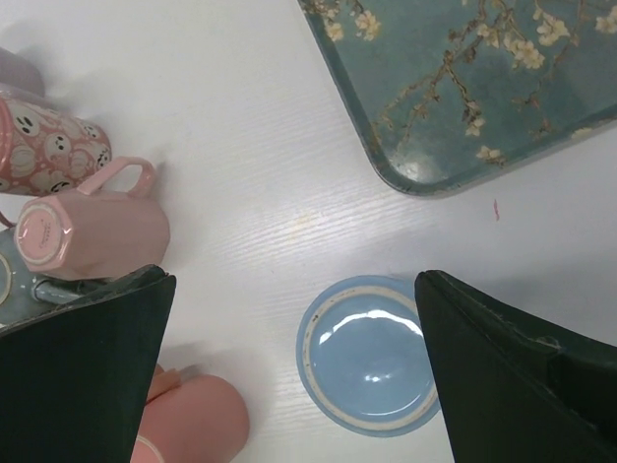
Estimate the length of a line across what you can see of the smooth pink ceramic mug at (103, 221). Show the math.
True size ≈ 12.3 cm
Opposite edges: (19, 250), (158, 203)
Size in the image = sqrt((158 - 19)^2 + (250 - 203)^2) = 147 px
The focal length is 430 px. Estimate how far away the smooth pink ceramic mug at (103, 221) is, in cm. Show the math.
Depth = focal length * true size / size in the image = 430 * 12.3 / 147 = 36.0 cm
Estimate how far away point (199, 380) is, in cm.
38.4
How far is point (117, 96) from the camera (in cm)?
44.6
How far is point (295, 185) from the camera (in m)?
0.379
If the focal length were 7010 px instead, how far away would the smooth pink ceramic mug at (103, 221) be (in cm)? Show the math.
Depth = focal length * true size / size in the image = 7010 * 12.3 / 147 = 586.6 cm
